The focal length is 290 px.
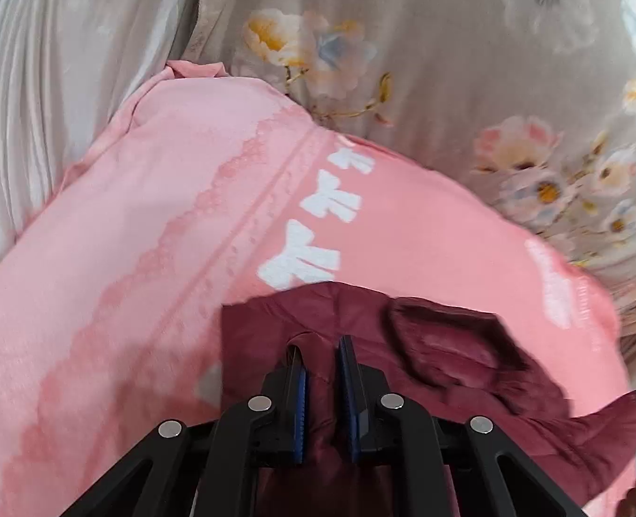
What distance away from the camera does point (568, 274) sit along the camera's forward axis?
647mm

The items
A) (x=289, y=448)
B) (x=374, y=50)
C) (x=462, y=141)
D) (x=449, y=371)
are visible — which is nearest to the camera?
(x=289, y=448)

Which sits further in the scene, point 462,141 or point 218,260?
point 462,141

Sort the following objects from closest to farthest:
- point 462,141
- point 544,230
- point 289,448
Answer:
1. point 289,448
2. point 462,141
3. point 544,230

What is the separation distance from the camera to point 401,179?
22.82 inches

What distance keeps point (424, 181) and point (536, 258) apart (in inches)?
15.45

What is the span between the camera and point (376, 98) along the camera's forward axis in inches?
21.12

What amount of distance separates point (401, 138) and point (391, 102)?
90 mm

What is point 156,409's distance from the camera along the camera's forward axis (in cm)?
19.1

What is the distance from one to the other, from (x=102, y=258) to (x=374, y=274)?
0.348 meters

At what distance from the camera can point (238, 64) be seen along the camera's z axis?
0.532 metres

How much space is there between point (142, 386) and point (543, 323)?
0.672 metres

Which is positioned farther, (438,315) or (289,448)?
(438,315)

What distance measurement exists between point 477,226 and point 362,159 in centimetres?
28.6

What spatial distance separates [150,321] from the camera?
0.789 ft

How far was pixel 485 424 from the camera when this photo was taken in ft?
0.194

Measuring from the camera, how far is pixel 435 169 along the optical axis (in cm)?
62.9

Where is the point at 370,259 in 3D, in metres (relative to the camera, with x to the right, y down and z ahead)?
(0.076, 0.001, 0.419)

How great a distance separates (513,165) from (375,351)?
554 mm

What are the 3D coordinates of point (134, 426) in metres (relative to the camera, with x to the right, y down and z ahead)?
(-0.151, 0.134, 0.173)

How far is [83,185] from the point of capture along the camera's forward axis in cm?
30.6

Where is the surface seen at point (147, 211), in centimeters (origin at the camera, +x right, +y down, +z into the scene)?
(-21.7, -6.3, 32.4)

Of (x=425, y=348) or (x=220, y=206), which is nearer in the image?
(x=425, y=348)
